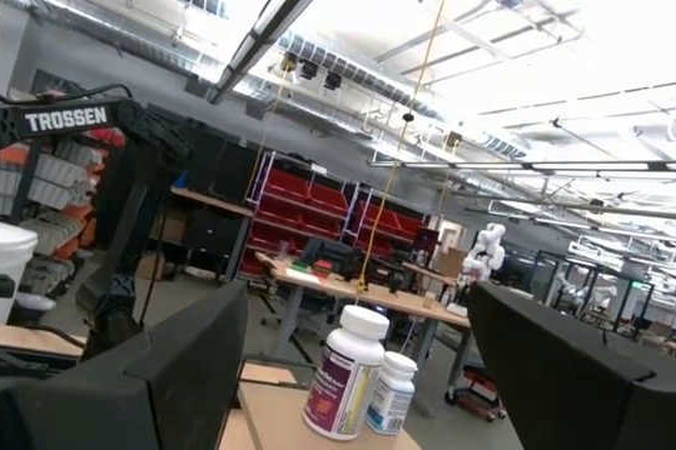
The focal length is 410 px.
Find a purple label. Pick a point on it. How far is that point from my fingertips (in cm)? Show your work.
Where the fingertips would meet: pixel (357, 296), depth: about 10.9 cm
Purple label: pixel (329, 385), depth: about 41.2 cm
Forward = object depth - fingertip depth = 41.2 - 10.9 = 30.3 cm
Right of the fingertips: about 0.1 cm
Down from the fingertips: about 14.3 cm
Distance = sqrt(forward^2 + right^2 + down^2) = sqrt(30.3^2 + 0.1^2 + 14.3^2) = 33.5 cm
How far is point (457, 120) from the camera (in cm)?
457.6
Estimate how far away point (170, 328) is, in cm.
7.5
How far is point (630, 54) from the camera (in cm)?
305.7
